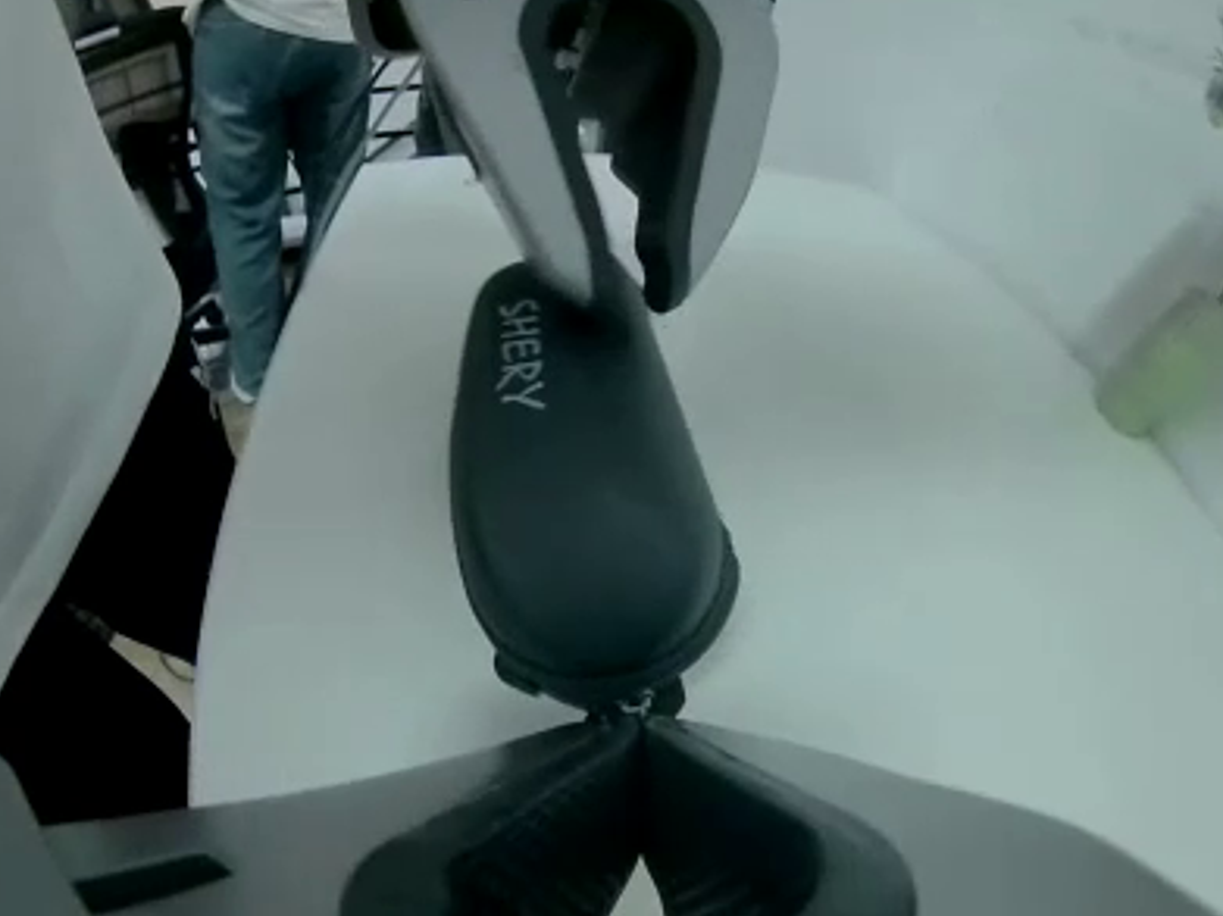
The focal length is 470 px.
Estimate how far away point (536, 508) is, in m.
0.117
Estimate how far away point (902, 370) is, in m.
0.266
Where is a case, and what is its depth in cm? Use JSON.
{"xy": [573, 479], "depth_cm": 11.8}
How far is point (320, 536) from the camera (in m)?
0.150
